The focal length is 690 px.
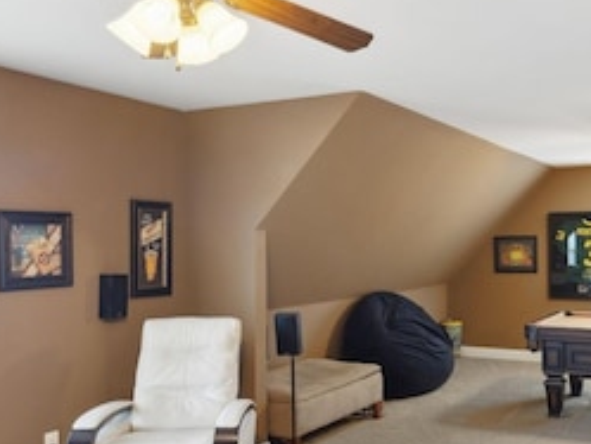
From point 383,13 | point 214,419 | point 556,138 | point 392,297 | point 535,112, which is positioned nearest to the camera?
point 383,13

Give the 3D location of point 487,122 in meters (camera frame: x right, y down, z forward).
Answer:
(1.54, -0.79, 5.29)

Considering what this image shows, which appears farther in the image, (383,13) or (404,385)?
(404,385)

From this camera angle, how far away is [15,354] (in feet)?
13.8

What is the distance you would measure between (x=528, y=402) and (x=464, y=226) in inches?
88.1

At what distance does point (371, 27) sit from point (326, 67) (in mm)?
728

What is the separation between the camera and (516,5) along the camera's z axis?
2.79m

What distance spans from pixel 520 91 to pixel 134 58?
89.5 inches

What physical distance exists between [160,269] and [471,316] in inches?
189

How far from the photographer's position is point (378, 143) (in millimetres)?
5071

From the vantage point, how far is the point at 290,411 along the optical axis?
16.2ft

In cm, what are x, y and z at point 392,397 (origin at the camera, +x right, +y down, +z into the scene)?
(96, 170, 649)

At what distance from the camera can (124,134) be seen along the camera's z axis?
4.85 meters

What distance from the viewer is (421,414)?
5.84 metres

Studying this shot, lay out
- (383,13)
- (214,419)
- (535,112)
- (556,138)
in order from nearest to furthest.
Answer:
(383,13), (214,419), (535,112), (556,138)

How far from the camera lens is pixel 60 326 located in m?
4.41

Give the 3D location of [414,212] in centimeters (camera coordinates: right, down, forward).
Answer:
(115, -9, 642)

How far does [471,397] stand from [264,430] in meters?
2.32

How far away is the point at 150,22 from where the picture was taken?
1.96 meters

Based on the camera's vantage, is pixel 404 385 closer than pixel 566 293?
Yes

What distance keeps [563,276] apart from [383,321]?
2.59 m

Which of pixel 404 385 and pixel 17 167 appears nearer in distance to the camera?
pixel 17 167

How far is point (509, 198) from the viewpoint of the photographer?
7.77m
